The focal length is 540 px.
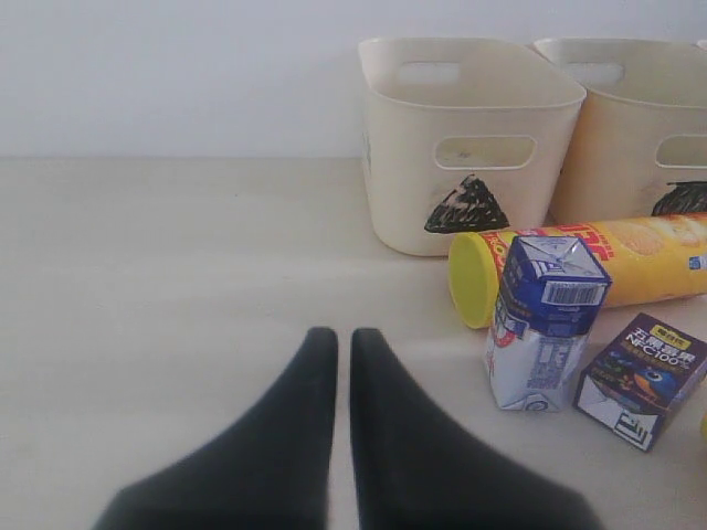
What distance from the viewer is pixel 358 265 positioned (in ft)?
1.618

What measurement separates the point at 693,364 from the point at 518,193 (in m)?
0.184

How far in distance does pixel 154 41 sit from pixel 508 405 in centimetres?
52.2

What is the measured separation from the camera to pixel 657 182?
462 millimetres

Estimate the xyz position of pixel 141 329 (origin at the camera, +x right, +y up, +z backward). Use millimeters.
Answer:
(-160, -68, -419)

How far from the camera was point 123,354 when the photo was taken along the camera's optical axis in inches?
15.59

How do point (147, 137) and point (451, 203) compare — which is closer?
point (451, 203)

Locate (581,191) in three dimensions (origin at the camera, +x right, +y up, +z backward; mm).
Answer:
(212, 45, -504)

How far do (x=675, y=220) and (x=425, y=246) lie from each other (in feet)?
0.660

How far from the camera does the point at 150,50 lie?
610mm

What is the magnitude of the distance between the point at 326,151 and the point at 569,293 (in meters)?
0.445

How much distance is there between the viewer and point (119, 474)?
0.316 meters

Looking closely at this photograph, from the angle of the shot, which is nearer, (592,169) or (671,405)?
(671,405)

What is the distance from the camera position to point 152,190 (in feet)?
2.007

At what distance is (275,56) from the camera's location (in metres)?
0.623

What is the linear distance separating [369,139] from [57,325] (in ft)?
0.966

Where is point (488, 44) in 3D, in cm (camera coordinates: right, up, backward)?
(15.4, 21.9, -61.3)

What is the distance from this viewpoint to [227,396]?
36.4 cm

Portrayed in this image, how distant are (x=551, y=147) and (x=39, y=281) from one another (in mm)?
444

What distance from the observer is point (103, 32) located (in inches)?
23.53

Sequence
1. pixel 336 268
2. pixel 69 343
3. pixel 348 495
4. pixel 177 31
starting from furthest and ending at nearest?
pixel 177 31
pixel 336 268
pixel 69 343
pixel 348 495

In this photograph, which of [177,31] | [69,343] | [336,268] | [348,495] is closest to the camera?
[348,495]

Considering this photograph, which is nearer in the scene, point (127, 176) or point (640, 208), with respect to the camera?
point (640, 208)
